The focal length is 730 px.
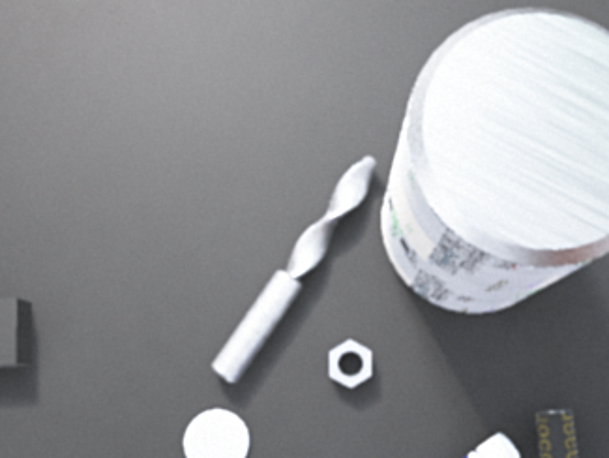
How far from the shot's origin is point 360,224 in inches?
11.93

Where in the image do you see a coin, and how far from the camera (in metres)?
(216, 442), 0.283 metres

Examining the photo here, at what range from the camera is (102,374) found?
0.963 feet

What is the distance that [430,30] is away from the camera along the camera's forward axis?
322mm

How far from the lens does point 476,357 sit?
0.288 metres

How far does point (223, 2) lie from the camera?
328 millimetres

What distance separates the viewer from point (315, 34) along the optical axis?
1.059 ft

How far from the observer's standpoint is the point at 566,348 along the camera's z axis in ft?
0.943

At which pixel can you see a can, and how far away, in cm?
(521, 158), 19.2 cm

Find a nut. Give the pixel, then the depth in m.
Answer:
[356, 350], 0.283 m
